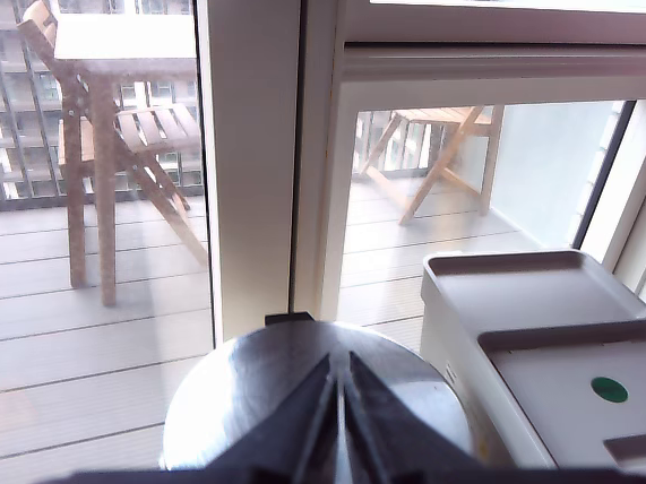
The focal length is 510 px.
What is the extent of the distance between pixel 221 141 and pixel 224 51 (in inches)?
3.92

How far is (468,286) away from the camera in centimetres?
66.0

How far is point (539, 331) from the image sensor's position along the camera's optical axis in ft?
1.906

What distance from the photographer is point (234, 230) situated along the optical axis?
669 millimetres

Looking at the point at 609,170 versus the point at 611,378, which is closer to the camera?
the point at 611,378

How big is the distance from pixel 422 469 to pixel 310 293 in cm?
69.6

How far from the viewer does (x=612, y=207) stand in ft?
3.356

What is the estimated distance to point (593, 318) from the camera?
61.3cm

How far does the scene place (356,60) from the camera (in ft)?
2.080

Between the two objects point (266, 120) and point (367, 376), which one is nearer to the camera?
point (367, 376)

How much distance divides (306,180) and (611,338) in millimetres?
416

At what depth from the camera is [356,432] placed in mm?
100

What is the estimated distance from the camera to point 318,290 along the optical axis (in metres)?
0.771

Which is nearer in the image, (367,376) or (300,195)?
(367,376)

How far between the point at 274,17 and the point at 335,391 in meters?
0.528

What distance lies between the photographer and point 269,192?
66.0 centimetres

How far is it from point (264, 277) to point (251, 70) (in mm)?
281

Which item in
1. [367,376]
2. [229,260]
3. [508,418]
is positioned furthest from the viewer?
[229,260]

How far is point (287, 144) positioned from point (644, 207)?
0.778 m

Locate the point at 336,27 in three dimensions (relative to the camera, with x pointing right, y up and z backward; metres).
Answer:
(0.015, 0.244, -0.593)

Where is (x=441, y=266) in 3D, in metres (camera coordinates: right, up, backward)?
(0.161, -0.033, -0.692)

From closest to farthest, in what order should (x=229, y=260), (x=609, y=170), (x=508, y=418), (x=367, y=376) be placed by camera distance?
(x=367, y=376) → (x=508, y=418) → (x=229, y=260) → (x=609, y=170)

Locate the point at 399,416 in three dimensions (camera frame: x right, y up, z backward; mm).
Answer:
(14, -33, -94)
